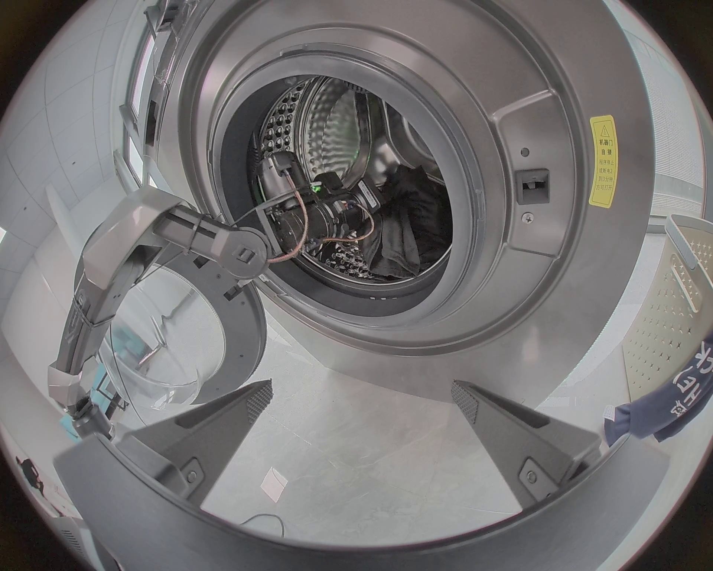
true distance the surface at (375, 321) to the surface at (406, 407) (cm) ... 32.2
true distance the surface at (343, 455) to the surface at (333, 286) (cm) ... 43.2
true distance the surface at (492, 347) to the surface at (449, 332) (cm) ... 5.6
more distant of the surface at (449, 332) / the surface at (406, 407) ... surface at (406, 407)
